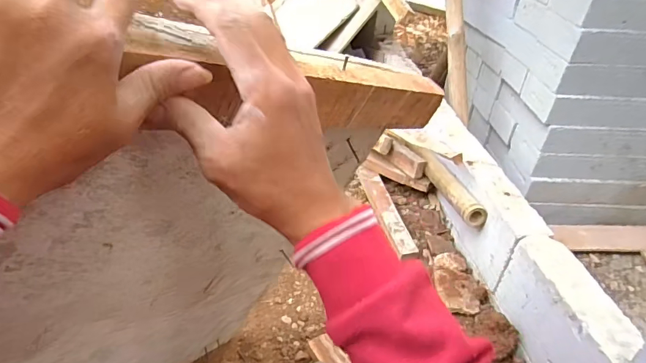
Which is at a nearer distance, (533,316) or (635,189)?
(533,316)

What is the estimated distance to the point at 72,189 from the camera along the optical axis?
13.38 inches

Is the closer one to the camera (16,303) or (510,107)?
(16,303)

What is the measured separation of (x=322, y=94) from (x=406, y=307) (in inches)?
8.61

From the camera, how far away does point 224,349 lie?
0.91 meters

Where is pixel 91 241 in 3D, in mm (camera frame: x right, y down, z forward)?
(-216, 56, 401)

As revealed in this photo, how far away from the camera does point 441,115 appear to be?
1580mm

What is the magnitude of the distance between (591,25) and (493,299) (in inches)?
33.63

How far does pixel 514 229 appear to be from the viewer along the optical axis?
1025 millimetres

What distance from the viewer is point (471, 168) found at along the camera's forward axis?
4.043 ft

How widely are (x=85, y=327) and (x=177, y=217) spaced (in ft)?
0.60

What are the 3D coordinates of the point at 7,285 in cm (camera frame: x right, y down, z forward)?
(-27.4, 9.1, 37.4)

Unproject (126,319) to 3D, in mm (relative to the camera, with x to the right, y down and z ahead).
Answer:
(-250, 176, 547)

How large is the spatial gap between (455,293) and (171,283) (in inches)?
31.09

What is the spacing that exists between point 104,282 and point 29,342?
3.99 inches

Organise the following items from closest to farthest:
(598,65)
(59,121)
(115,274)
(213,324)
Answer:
(59,121) < (115,274) < (213,324) < (598,65)

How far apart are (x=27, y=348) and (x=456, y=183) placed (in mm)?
1023

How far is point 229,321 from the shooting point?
0.80 m

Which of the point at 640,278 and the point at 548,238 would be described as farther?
the point at 640,278

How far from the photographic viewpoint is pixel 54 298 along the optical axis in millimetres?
426

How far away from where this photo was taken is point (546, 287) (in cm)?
90.3

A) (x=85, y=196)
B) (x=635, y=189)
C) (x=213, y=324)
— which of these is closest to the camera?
(x=85, y=196)

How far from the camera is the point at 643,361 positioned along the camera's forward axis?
665 mm
